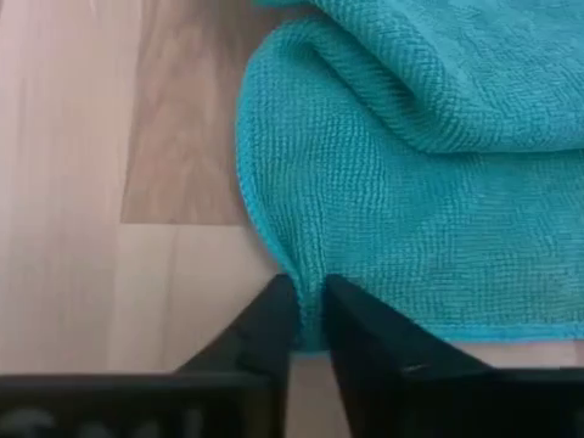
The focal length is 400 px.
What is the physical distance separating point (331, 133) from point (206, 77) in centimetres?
4.2

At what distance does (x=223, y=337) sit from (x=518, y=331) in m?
0.087

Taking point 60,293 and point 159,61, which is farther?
point 159,61

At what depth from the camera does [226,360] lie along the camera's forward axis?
6.1 cm

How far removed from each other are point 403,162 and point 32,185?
0.346ft

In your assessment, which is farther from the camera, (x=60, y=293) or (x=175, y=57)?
(x=175, y=57)

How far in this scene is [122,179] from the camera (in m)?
0.109

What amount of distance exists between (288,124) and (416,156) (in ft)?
0.129

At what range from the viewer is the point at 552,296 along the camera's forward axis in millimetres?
116

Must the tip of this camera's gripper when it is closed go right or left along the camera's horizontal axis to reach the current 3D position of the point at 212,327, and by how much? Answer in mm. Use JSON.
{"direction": "left", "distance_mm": 25}

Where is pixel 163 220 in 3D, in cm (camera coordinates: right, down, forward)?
(-3.6, 0.1, 10.8)

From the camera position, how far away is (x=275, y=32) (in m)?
0.118

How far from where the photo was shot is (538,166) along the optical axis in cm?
12.6

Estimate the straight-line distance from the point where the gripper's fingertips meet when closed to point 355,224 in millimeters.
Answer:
23

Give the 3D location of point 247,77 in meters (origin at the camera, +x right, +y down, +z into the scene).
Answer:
(-0.013, -0.042, 0.116)

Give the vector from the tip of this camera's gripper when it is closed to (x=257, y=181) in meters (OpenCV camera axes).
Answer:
(-0.013, -0.029, 0.002)

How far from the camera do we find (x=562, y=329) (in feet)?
0.373

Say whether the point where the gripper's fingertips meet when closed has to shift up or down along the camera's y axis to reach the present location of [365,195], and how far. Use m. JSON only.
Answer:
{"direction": "up", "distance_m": 0.026}

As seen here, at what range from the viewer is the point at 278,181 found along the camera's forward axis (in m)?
0.112

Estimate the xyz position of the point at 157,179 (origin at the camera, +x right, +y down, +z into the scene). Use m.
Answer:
(-0.038, -0.011, 0.110)

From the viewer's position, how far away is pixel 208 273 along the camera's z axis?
106mm

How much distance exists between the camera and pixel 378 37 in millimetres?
104

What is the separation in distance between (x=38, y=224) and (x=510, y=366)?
0.135m

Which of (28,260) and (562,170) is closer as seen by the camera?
(28,260)

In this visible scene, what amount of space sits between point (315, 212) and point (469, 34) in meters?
0.067
